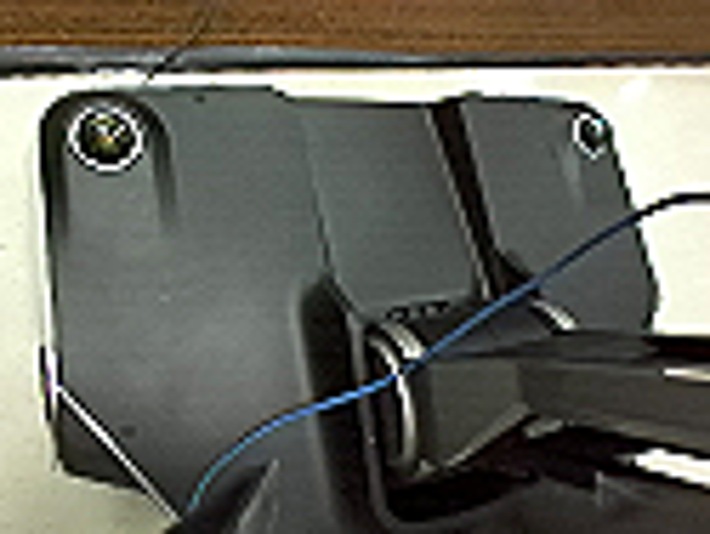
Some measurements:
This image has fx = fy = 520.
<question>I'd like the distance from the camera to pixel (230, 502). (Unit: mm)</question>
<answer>I'd estimate 94mm.</answer>
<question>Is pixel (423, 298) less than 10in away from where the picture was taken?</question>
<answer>No.</answer>
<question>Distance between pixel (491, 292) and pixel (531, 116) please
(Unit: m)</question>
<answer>My estimate is 0.22m.</answer>
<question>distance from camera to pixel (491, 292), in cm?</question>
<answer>The camera is 55cm from pixel (491, 292).</answer>
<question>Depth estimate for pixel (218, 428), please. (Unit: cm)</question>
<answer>Depth: 40cm.</answer>
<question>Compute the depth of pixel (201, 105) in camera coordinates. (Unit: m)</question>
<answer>Somewhere near 0.45m.</answer>
